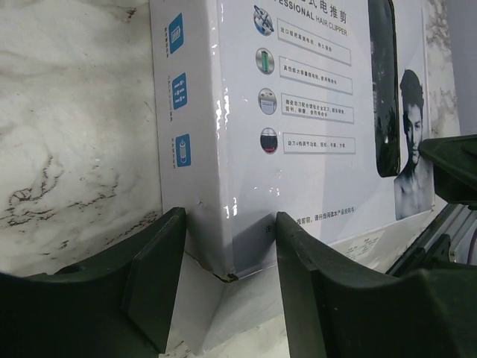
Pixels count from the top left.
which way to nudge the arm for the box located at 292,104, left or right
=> Right.
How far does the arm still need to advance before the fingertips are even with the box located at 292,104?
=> 51 millimetres.
